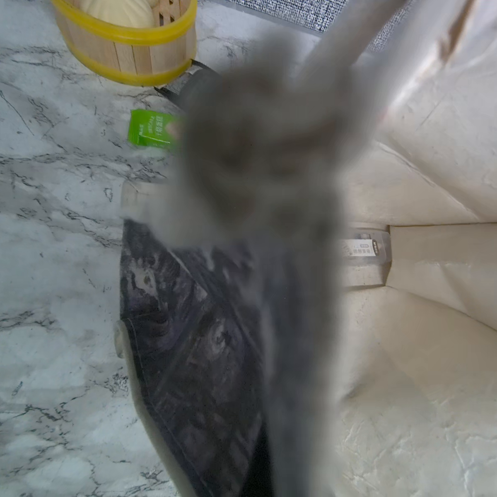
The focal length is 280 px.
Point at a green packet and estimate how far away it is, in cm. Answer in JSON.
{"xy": [148, 133], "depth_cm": 32.1}
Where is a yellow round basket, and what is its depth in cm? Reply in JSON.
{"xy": [140, 57], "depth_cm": 32.1}
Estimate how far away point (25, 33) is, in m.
0.326
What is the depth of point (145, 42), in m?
0.309
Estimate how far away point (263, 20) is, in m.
0.459
